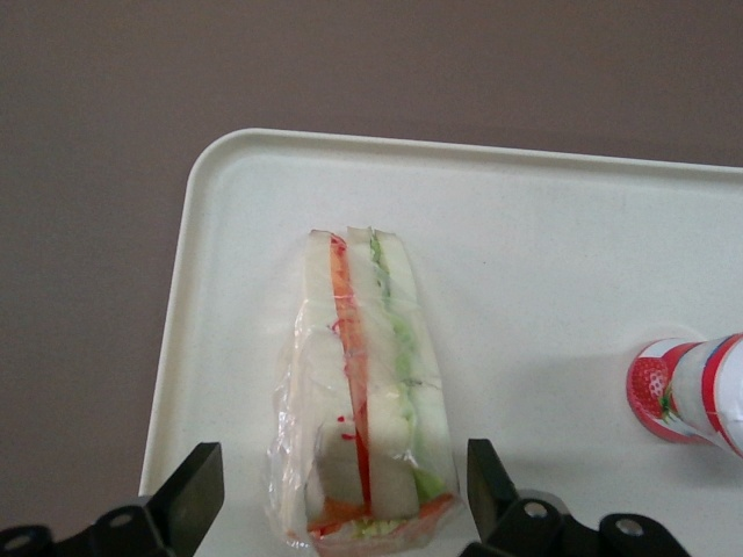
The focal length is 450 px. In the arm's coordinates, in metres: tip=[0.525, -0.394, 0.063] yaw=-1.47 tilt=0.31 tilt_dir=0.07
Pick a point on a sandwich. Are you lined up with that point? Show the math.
Sandwich: at (362, 395)
Where the gripper would land: (341, 429)
Error right in the picture ≈ 0.009 m
Error up in the picture ≈ 0.015 m
Picture right, in the arm's axes = (cos(yaw), sin(yaw)) = (cos(-1.47), sin(-1.47)) = (0.101, -0.995)
Picture up, in the arm's axes = (-sin(yaw), cos(yaw)) = (0.995, 0.101)
Move = error right × picture right + error up × picture up = 0.009 × (0.101, -0.995) + 0.015 × (0.995, 0.101) = (0.016, -0.007) m
Goal = tip + move = (0.525, -0.394) + (0.016, -0.007) = (0.541, -0.401) m
Length of the move = √(0.016² + (-0.007)²) = 0.017 m
Lined up (within 0.02 m)? 0.017 < 0.02, so yes
